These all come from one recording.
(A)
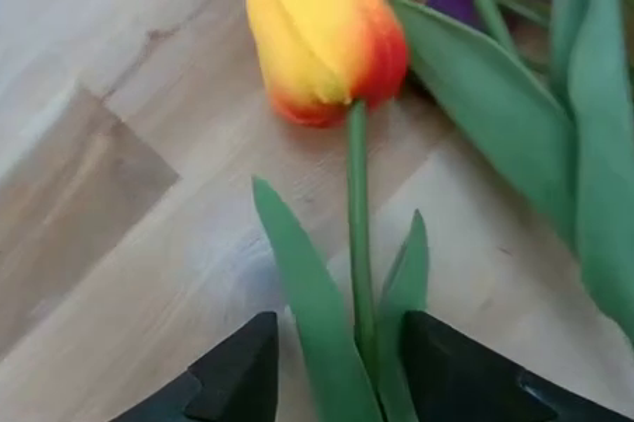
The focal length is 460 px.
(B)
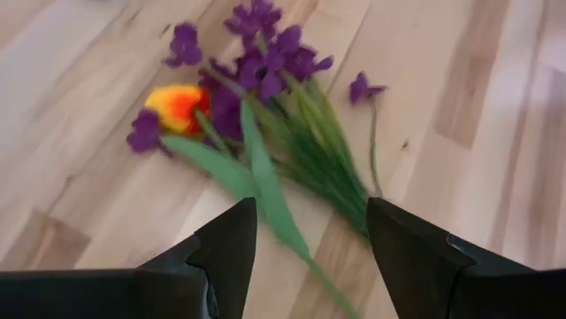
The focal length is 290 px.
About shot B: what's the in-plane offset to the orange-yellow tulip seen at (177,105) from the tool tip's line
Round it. left 0.08 m, up 0.03 m
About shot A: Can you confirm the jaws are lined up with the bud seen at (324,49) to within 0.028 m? no
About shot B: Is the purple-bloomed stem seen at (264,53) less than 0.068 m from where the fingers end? no
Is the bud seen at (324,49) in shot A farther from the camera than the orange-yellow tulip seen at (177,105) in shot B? no
